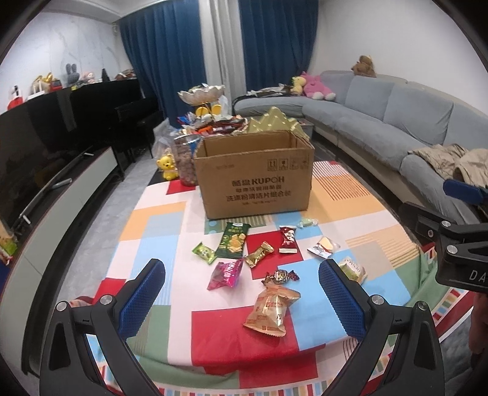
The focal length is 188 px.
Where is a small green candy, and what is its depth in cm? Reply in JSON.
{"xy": [204, 253], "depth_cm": 33.4}
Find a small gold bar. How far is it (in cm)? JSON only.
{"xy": [259, 254], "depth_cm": 32.3}
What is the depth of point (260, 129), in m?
0.528
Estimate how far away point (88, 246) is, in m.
0.933
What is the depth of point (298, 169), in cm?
34.6
